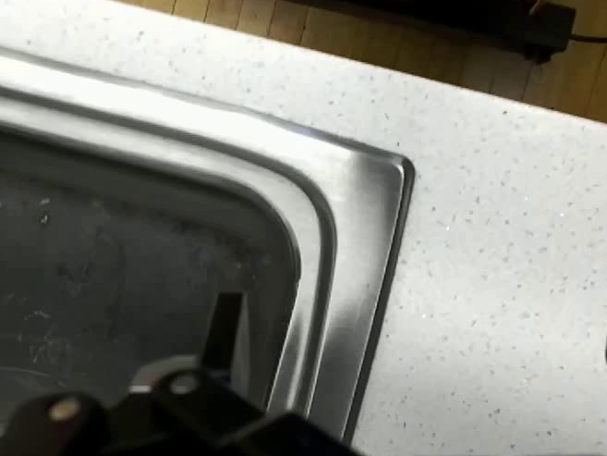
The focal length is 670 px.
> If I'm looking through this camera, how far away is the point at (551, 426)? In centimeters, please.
37cm from the camera.
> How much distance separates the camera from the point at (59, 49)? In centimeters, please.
Approximately 37cm.
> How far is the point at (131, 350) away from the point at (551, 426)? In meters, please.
It comes to 0.30m.
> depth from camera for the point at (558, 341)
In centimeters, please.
It's 37cm away.
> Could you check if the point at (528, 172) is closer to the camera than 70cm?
yes
